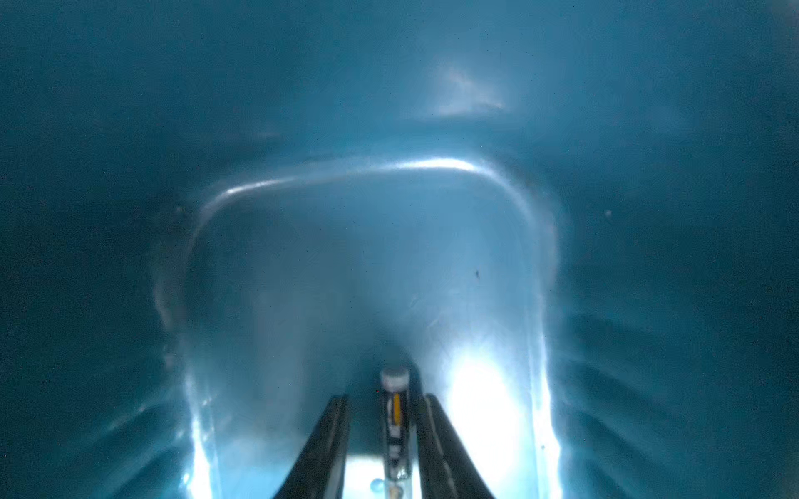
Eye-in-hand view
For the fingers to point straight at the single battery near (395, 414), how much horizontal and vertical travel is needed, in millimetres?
Translate 2 mm to the right and 1 mm down.
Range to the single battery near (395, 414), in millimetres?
Estimated at 94 mm.
